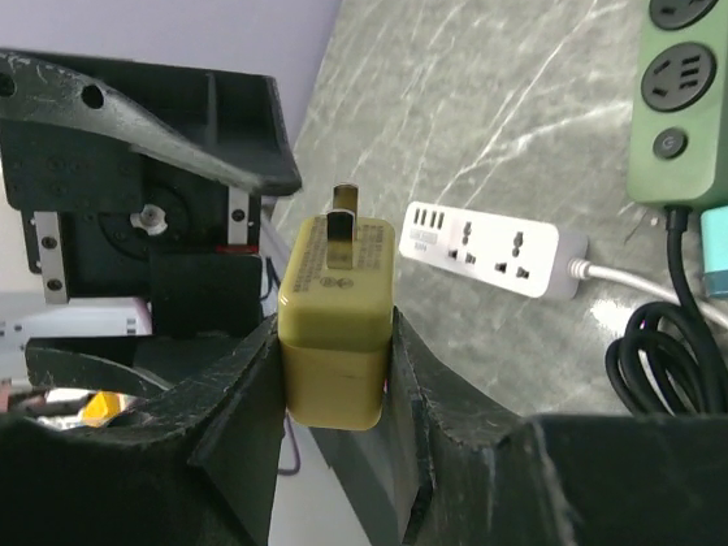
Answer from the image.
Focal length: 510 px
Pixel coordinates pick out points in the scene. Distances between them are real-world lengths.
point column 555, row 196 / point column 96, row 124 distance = 29.4 cm
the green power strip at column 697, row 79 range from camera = 25.4 cm
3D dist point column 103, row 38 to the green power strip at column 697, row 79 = 62.6 cm
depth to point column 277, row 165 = 15.2 cm
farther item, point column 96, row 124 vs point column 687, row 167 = point column 687, row 167
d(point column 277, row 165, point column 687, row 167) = 21.7 cm
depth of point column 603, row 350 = 32.0 cm
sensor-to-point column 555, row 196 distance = 35.8 cm
